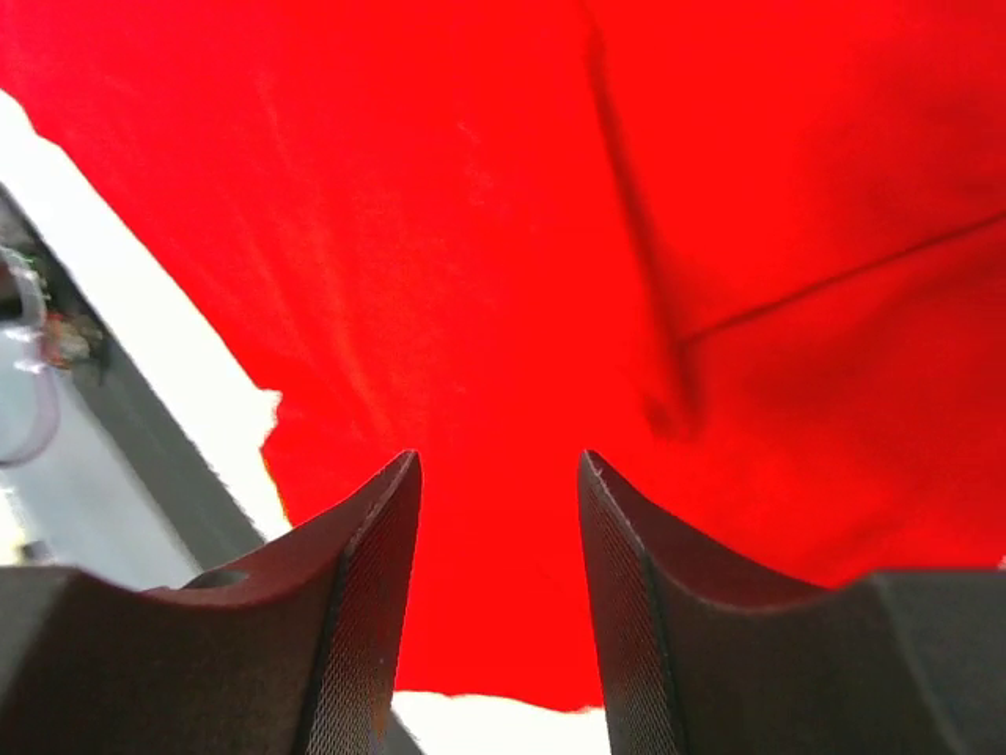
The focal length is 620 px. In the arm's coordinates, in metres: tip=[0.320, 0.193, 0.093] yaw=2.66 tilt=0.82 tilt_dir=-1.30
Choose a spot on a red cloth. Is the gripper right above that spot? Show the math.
Red cloth: at (686, 239)
Spot straight below the gripper: (631, 387)
Error right in the image ≈ 0.015 m
Error up in the image ≈ 0.049 m
Image right, in the arm's axes = (cos(yaw), sin(yaw)) = (cos(2.66), sin(2.66)) = (-0.886, 0.463)
Image up, in the arm's axes = (-sin(yaw), cos(yaw)) = (-0.463, -0.886)
Move = error right × image right + error up × image up = 0.015 × (-0.886, 0.463) + 0.049 × (-0.463, -0.886) = (-0.036, -0.036) m
Goal = tip + move = (0.320, 0.193) + (-0.036, -0.036) = (0.284, 0.157) m
Length of the move = √((-0.036)² + (-0.036)²) = 0.051 m
Lined up (within 0.02 m)? 0.051 ≥ 0.02, so no
